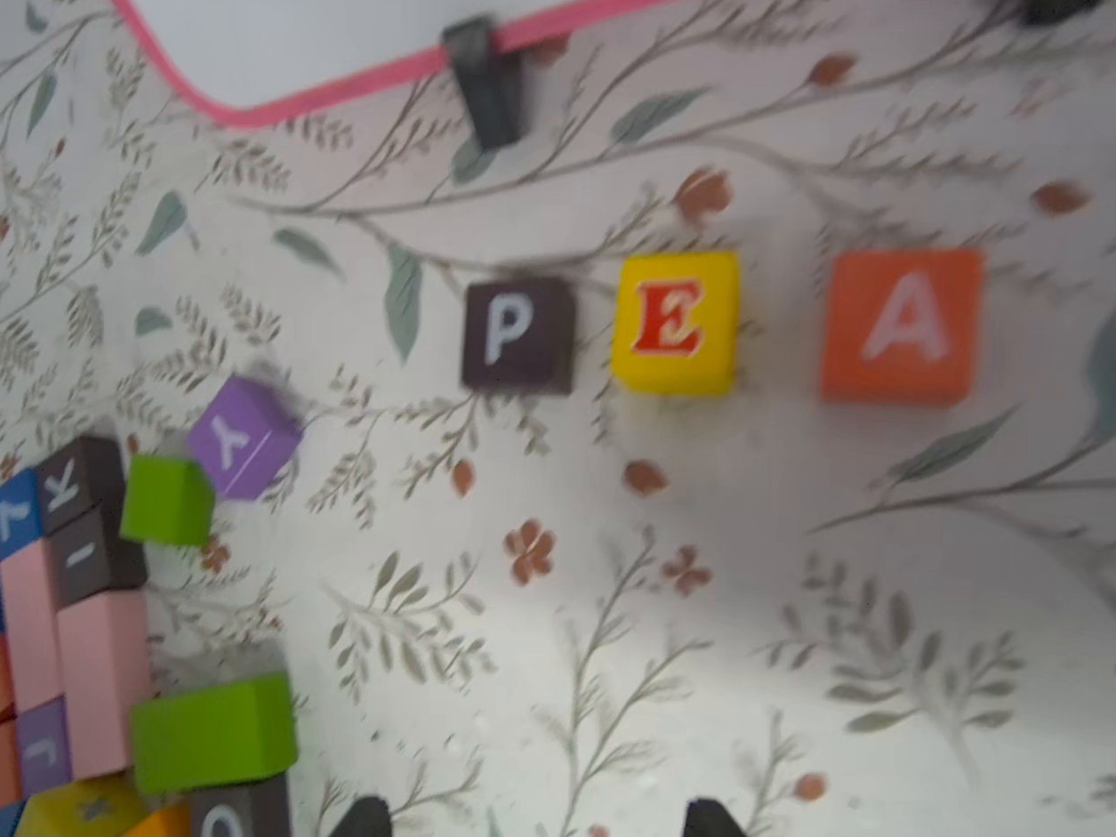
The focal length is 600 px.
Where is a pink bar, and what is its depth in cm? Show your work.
Location: (25, 568)
Edge pixels: (22, 548), (42, 703)
Apparent span = sqrt((42 - 22)^2 + (703 - 548)^2) = 156 px
Physical span ≈ 5.9 cm
Depth = focal length * physical span / apparent span = 600 * 5.9 / 156 = 22.7 cm
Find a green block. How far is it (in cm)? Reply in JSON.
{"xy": [215, 736], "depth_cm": 19.8}
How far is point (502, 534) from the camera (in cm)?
18.3
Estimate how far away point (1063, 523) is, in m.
0.132
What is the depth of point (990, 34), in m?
0.145
